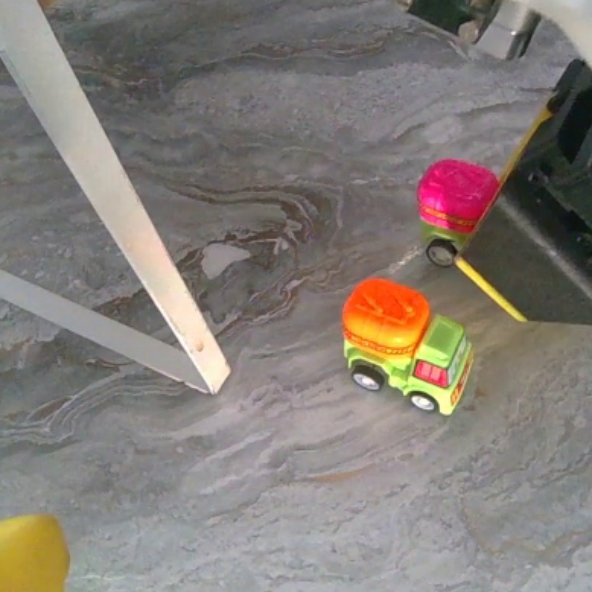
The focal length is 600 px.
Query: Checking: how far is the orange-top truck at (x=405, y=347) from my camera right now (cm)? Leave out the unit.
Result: 20.8
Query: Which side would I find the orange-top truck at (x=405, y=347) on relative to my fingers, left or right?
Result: right
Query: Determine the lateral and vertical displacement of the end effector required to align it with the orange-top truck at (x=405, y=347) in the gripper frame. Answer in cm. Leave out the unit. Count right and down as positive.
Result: [1.7, 2.7]
